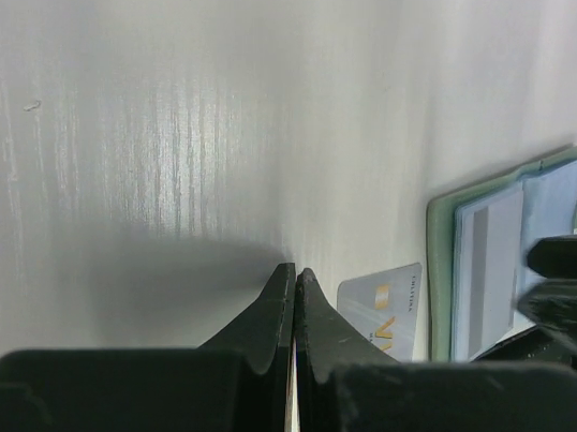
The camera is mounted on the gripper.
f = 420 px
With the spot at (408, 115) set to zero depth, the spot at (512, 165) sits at 6 cm.
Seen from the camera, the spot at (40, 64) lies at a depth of 10 cm.
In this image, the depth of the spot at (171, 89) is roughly 12 cm.
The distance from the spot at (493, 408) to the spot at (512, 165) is 23 cm.
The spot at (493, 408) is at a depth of 3 cm.
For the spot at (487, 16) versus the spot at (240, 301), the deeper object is the spot at (487, 16).
